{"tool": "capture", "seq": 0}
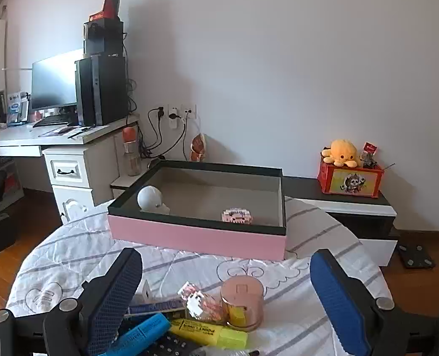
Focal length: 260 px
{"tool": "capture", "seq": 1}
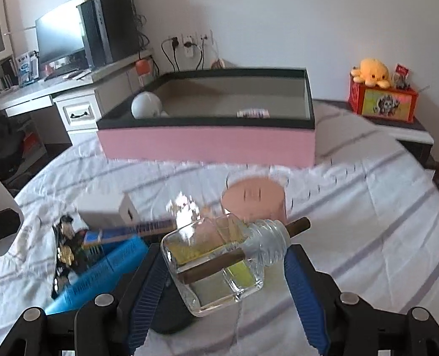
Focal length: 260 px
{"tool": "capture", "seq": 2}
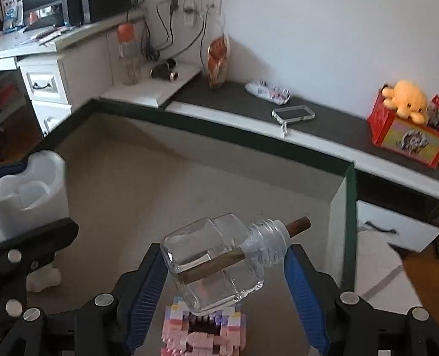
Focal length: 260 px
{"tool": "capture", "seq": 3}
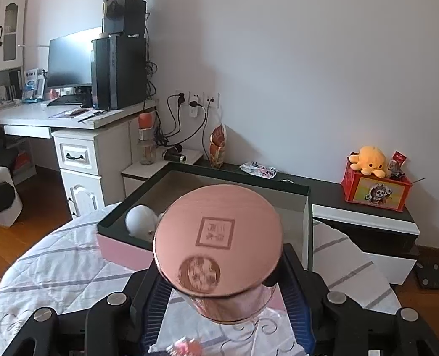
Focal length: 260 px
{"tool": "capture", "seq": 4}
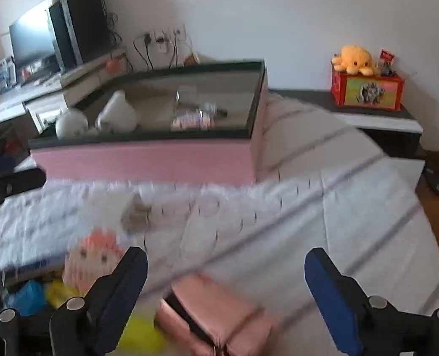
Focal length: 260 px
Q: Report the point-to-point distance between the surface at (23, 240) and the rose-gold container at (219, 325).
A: 22.8 centimetres
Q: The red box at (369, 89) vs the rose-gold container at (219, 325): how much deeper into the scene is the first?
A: 83.8 centimetres
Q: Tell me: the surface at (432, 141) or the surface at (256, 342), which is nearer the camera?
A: the surface at (256, 342)
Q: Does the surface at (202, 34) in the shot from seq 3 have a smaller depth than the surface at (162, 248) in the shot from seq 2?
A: no
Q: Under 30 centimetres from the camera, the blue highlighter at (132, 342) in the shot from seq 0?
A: yes
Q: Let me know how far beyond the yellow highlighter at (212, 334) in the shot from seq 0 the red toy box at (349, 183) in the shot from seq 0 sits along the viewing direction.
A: 96.9 centimetres
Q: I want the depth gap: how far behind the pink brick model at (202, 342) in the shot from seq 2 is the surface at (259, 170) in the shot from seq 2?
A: 11.4 centimetres
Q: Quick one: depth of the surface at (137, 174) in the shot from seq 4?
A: 25.0 centimetres
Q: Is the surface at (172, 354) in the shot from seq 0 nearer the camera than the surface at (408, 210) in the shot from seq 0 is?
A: yes
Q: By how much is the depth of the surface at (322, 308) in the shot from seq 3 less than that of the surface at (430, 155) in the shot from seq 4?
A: 112.7 centimetres
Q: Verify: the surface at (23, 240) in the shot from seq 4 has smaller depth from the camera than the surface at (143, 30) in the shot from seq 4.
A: yes
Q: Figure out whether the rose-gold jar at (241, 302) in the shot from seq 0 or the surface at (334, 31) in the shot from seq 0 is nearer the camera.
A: the rose-gold jar at (241, 302) in the shot from seq 0
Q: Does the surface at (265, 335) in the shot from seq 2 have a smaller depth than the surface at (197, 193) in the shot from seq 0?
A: yes
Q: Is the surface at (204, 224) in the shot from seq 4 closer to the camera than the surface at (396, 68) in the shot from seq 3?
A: yes
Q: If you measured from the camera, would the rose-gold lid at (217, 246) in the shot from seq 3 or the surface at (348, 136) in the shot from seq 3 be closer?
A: the rose-gold lid at (217, 246) in the shot from seq 3
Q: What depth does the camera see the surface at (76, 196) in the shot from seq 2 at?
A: 22.4 centimetres
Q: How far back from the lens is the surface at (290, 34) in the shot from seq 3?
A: 108.5 centimetres
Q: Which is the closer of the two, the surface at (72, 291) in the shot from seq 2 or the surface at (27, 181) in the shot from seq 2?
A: the surface at (27, 181) in the shot from seq 2
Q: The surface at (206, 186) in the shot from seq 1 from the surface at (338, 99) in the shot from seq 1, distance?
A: 123.9 centimetres
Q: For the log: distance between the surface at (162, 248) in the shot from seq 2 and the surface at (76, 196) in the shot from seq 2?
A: 16.1 centimetres
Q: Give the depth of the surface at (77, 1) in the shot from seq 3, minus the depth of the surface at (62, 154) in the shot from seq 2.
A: 105.6 centimetres
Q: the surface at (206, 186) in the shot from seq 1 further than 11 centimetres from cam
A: yes
